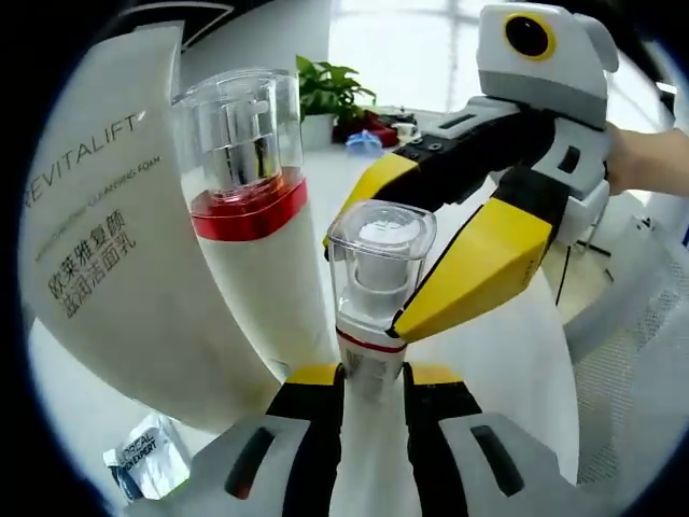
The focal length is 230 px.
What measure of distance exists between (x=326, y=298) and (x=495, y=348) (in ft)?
0.506

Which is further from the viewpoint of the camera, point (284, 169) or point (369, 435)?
point (369, 435)

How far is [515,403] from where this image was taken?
0.392 feet

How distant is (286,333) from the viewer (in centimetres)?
9.0

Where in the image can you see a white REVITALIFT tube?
(92, 247)

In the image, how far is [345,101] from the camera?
0.658 metres

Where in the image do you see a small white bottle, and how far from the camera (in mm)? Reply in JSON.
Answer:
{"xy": [369, 362], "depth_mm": 86}

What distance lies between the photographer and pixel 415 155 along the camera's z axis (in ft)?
0.262

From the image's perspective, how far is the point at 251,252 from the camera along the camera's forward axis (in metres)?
0.061

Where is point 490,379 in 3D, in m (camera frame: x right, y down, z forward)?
(0.094, 0.086, 0.138)

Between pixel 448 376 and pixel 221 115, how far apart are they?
0.406 ft

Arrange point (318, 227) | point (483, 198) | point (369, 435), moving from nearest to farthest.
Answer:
point (369, 435) < point (318, 227) < point (483, 198)

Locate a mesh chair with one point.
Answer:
[635, 408]

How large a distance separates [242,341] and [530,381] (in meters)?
0.198

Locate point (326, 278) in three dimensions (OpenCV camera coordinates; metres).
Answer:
(-0.039, 0.013, 0.222)

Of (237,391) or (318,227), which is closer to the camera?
(237,391)

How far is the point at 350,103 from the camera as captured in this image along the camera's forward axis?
0.681m

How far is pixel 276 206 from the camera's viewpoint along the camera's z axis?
6.3 centimetres

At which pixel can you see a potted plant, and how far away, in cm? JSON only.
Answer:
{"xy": [334, 92], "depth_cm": 61.0}

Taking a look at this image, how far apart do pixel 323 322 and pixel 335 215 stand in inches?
9.05

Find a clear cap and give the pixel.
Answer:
[380,264]

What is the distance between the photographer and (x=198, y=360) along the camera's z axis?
0.047 m

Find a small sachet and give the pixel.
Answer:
[151,469]
